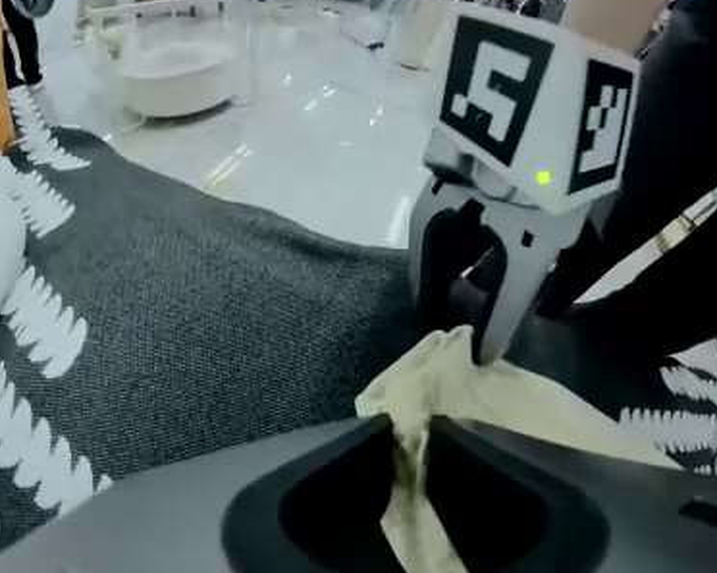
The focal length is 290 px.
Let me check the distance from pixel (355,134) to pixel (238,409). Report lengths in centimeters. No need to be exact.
108 cm
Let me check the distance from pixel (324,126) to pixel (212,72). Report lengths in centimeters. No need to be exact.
44 cm
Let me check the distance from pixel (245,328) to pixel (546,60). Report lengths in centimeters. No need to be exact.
21 cm
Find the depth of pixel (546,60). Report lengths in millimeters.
68 mm
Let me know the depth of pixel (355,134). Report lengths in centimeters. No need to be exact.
102 cm
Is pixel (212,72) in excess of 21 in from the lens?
yes
